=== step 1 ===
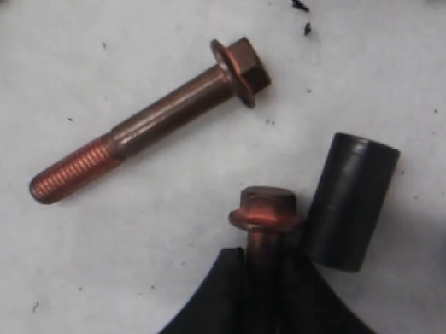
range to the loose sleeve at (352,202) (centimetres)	10.3
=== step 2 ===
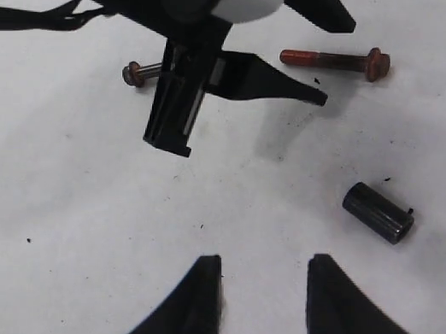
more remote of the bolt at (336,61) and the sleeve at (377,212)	bolt
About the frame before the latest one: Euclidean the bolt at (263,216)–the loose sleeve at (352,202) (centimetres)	2.2
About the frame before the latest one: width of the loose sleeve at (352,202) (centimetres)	1.7
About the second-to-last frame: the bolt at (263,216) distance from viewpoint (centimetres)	10.2
